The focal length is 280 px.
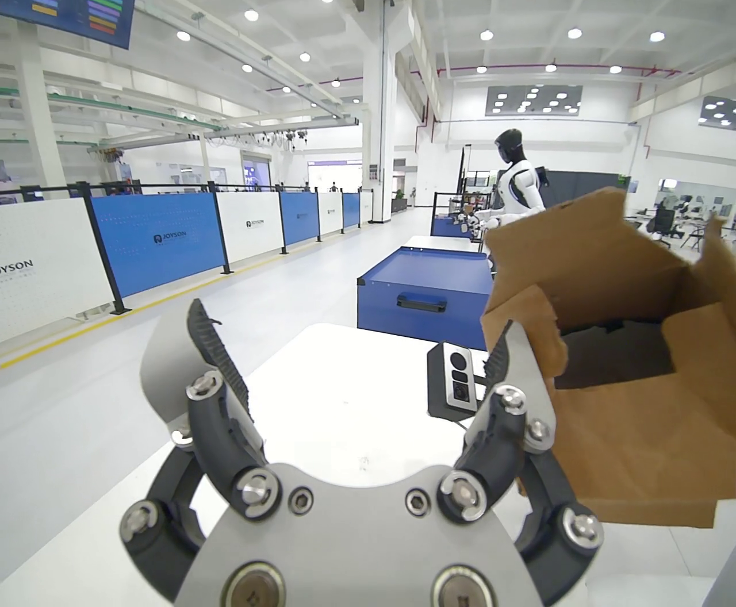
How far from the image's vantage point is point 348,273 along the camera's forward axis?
11.853ft

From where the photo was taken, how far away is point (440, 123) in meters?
6.954

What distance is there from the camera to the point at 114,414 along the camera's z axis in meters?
1.374

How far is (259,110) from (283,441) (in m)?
7.766

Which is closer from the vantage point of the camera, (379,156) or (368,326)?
(368,326)

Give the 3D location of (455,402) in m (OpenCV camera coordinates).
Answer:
(0.081, 0.076, 0.229)

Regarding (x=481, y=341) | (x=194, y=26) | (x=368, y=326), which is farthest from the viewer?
(x=194, y=26)

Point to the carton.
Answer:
(621, 438)

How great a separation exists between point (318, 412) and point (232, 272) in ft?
12.055

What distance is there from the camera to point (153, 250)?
8.958 feet

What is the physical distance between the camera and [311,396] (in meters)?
0.549

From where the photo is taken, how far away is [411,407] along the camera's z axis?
524mm

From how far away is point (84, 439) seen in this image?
1.221 metres

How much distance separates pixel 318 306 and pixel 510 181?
1906 millimetres

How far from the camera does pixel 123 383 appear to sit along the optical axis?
63.32 inches

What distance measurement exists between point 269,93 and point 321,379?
792.9 cm

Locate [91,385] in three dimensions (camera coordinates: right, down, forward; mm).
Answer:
(-1625, 453, 1578)

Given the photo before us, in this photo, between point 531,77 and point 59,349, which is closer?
point 59,349
